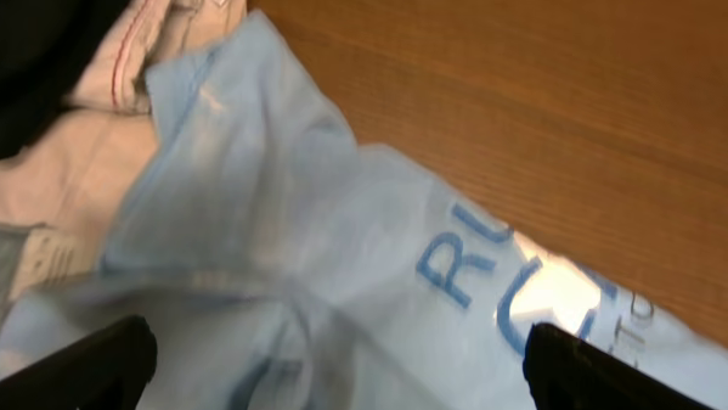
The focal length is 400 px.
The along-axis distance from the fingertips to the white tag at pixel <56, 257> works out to 4.7 cm.
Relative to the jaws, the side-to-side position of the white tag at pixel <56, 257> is 10.2 cm left.
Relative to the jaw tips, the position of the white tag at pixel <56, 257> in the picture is higher.
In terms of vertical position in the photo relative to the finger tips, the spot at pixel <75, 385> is further down.
